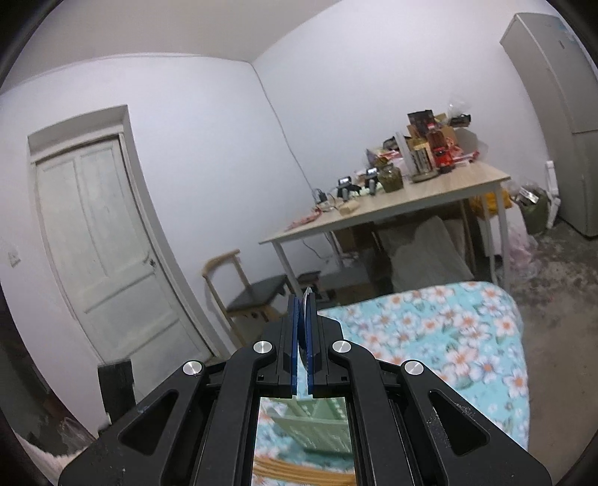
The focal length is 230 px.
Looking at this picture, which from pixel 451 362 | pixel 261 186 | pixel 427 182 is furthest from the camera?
pixel 261 186

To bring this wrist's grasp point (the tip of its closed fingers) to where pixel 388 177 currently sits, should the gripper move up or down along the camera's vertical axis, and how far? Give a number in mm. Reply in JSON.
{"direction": "up", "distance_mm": 374}

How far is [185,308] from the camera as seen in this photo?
1.47 meters

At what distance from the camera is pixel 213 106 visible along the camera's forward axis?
1.65 meters

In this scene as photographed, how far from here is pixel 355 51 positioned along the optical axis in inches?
59.98

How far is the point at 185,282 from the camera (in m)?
1.33

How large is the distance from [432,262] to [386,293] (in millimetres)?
333

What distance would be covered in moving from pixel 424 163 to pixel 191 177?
4.848ft

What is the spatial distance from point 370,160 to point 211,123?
4.391ft

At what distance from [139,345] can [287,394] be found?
1679mm

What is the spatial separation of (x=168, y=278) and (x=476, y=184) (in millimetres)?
1825

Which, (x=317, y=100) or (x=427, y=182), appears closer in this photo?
(x=427, y=182)

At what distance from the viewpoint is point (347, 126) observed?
192.7 cm

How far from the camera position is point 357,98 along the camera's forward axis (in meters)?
1.75

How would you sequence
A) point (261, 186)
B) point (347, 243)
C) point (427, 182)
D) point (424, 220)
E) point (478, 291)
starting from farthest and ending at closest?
1. point (261, 186)
2. point (347, 243)
3. point (424, 220)
4. point (427, 182)
5. point (478, 291)

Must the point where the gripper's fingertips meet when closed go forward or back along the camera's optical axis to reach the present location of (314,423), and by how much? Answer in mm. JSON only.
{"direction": "forward", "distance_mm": 82}

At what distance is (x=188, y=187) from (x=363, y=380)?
1.65 meters

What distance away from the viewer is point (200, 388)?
0.188 feet

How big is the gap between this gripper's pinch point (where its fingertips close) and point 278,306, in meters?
1.82

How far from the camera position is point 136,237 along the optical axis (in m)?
1.30

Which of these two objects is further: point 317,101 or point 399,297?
point 317,101

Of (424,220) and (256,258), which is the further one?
(256,258)

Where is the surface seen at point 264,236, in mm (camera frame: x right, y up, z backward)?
(-343, 77, -1869)

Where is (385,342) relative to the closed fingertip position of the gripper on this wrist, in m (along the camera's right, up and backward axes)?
(0.178, -0.181, -0.336)

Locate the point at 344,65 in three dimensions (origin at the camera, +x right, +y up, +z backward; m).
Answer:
(0.366, 1.697, -1.648)

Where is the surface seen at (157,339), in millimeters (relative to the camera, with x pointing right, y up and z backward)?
(-1040, -654, -1266)

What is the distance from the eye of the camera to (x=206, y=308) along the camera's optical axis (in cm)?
138.3
